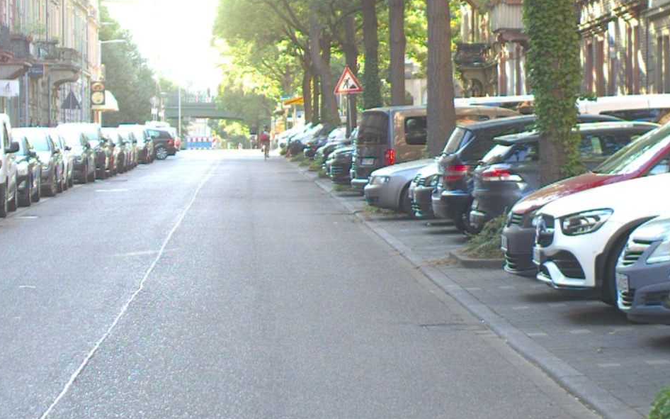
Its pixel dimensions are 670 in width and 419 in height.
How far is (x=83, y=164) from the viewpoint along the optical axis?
2229 inches

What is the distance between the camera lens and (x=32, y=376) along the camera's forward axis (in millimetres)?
15193

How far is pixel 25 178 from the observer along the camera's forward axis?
41549 mm

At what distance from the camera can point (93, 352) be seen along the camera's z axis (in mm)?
16806

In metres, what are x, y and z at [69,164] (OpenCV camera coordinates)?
(-5.79, -0.99, 52.78)

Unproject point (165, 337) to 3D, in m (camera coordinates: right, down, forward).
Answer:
(-1.26, 0.94, 18.03)

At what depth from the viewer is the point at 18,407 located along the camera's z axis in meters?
13.4

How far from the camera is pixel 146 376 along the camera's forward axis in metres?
15.1

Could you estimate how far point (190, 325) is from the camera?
18.9 metres

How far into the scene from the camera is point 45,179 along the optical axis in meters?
46.6

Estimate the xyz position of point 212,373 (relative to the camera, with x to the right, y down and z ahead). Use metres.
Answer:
(-0.78, 1.02, 15.32)

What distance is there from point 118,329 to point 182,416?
18.5 ft

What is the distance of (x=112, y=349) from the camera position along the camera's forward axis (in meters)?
16.8
